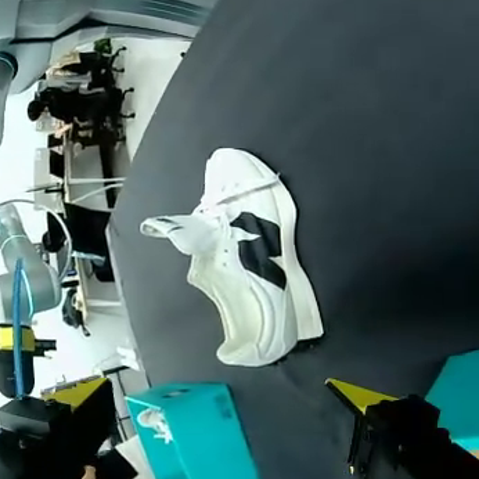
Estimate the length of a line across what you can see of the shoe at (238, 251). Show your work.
Real span ~ 21.4 cm
Edges: (203, 192), (295, 344)
Apparent span = sqrt((295 - 203)**2 + (344 - 192)**2) = 178 px
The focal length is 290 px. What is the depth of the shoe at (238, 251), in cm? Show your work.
Distance from the camera = focal length * real span / apparent span = 290 * 21.4 / 178 = 34.9 cm
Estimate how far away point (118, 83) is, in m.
3.323
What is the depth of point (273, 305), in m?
0.307
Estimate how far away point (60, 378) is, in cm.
263.9
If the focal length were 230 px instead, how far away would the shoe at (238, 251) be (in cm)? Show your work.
Distance from the camera = focal length * real span / apparent span = 230 * 21.4 / 178 = 27.7 cm
